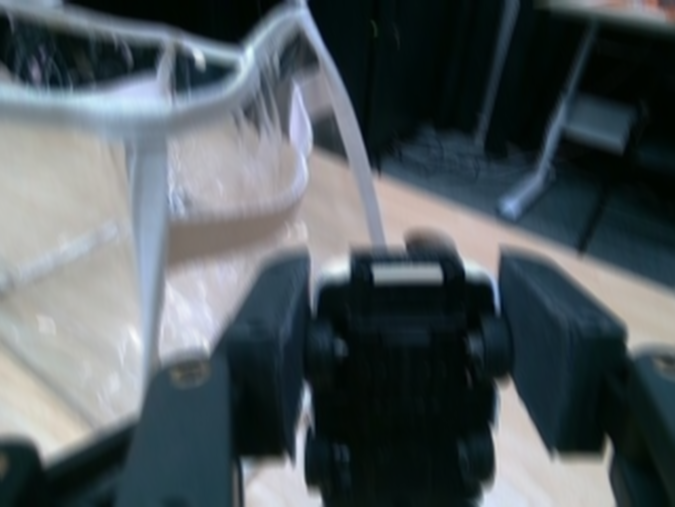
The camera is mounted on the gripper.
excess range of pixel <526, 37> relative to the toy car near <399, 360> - 1613 mm.
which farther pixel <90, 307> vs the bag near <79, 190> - The bag near <79, 190>.
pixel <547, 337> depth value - 76 mm.
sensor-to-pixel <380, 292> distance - 92 mm.
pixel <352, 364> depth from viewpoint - 91 mm.
